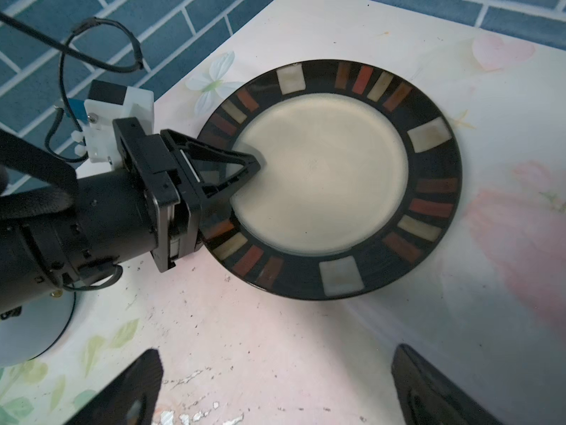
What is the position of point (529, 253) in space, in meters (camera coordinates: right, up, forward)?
(0.173, -0.027, 0.174)

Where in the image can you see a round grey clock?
(20,342)

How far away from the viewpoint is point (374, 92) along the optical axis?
0.241 metres

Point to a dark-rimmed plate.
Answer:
[321, 176]

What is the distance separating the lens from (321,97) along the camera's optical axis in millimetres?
258

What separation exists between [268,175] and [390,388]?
0.598 feet

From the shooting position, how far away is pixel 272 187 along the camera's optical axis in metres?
0.228

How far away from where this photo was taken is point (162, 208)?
5.20 inches

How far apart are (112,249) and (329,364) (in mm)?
160

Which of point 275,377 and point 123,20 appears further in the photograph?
point 123,20

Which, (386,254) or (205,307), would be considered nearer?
(386,254)

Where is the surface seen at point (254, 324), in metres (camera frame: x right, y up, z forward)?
(-0.023, -0.084, 0.188)

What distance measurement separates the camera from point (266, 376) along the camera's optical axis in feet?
0.561

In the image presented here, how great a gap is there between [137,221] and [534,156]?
30.3cm

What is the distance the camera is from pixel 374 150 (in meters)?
0.223

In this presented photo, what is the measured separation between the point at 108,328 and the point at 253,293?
0.471ft

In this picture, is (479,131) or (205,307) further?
(479,131)

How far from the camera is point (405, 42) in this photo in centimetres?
29.1

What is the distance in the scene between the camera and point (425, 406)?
70mm
